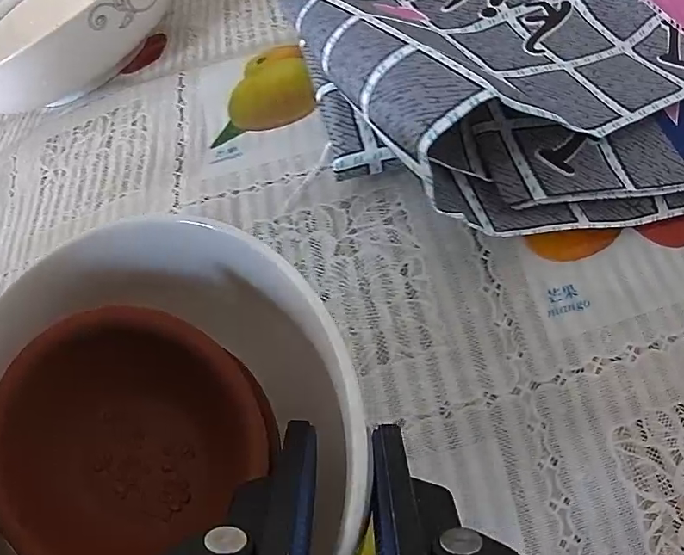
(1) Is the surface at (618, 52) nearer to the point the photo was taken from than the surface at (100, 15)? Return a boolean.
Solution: true
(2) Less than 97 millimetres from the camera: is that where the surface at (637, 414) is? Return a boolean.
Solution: false
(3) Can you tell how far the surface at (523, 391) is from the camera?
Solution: The camera is 166 millimetres from the surface at (523, 391).
